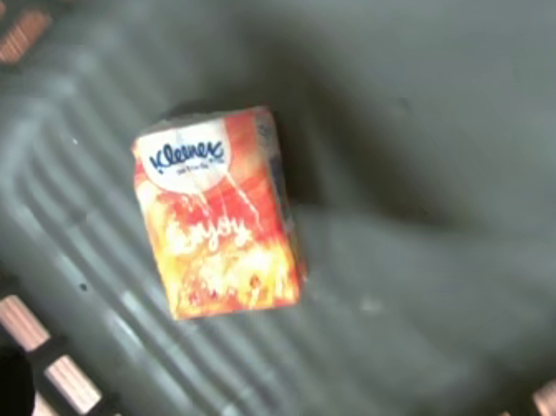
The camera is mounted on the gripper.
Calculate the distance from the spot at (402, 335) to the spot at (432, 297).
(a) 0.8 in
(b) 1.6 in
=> a
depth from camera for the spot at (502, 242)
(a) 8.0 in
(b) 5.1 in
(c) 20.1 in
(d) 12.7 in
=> a
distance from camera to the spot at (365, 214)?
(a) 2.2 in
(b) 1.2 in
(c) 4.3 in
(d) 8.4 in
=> d
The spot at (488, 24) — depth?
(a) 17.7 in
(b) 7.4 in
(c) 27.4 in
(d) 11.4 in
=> b
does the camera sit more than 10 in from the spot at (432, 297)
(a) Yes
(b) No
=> b
